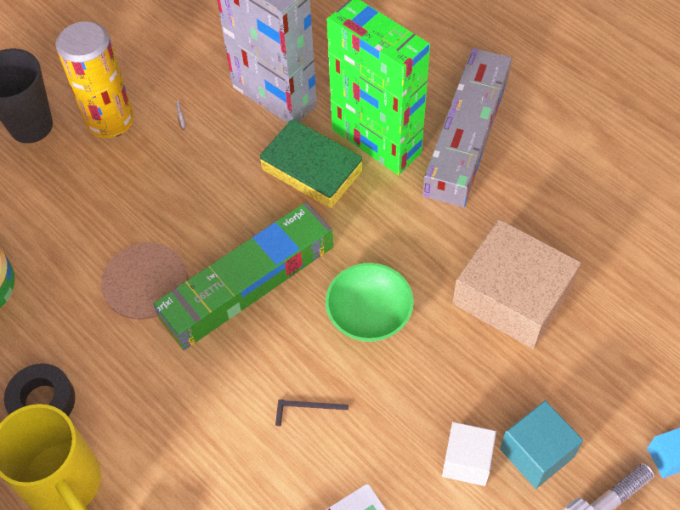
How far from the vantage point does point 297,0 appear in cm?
97.3

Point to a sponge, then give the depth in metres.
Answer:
(311, 163), 1.062 metres

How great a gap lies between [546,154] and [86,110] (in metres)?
0.490

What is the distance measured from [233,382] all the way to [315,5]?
48.7cm

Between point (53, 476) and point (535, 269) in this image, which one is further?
point (535, 269)

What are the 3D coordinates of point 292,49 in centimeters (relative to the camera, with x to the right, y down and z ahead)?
(-4.7, -20.5, 101.9)

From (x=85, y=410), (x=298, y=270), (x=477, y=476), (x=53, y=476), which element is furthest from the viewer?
(x=298, y=270)

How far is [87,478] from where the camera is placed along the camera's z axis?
0.887 metres

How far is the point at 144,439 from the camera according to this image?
37.03 inches

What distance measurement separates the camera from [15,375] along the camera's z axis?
0.955 metres

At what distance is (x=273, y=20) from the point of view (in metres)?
0.985

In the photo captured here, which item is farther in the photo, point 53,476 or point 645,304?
point 645,304

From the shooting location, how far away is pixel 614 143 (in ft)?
3.602

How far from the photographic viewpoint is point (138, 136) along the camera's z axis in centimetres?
111.7

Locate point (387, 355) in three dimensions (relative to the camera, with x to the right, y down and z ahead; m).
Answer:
(0.045, 0.096, 0.978)

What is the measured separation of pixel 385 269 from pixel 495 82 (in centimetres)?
25.3

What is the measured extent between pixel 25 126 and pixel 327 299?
0.382 m

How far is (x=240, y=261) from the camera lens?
992mm

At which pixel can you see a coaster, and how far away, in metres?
(141, 279), 1.022 metres
